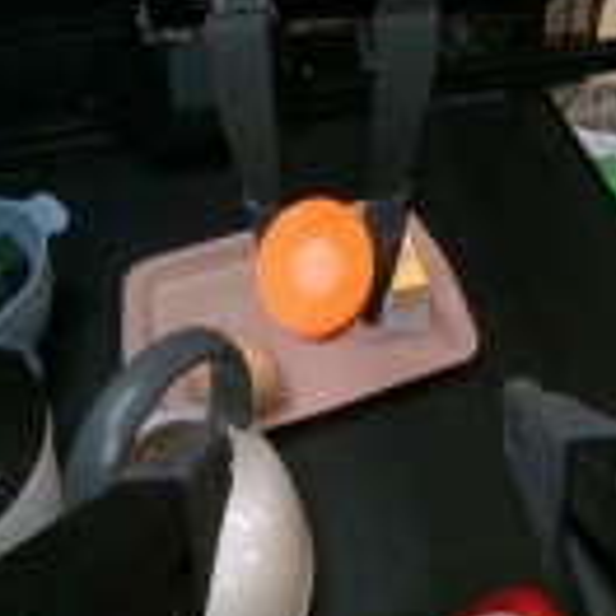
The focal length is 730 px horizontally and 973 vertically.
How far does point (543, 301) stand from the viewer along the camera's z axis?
1.689ft

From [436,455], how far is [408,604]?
8.0cm

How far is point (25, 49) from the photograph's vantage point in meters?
0.76

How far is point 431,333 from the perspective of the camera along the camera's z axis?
49.4 centimetres

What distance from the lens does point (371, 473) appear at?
431mm

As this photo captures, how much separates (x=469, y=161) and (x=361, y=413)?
242 millimetres

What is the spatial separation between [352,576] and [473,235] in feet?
0.82

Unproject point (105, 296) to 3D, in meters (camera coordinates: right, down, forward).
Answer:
(-0.146, -0.006, 0.540)

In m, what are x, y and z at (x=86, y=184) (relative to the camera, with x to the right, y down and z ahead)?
(-0.185, -0.078, 0.627)

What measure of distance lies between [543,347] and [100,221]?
0.35 m

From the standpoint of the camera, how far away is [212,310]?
1.706ft

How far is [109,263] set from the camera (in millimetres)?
563

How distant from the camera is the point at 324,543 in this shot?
40.3 centimetres

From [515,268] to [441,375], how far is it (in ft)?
0.35

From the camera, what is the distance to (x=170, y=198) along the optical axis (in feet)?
2.00

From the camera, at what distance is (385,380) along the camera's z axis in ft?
1.54

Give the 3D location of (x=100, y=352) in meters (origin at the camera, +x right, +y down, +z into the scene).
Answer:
(-0.140, 0.023, 0.506)

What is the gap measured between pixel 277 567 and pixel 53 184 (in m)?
0.40
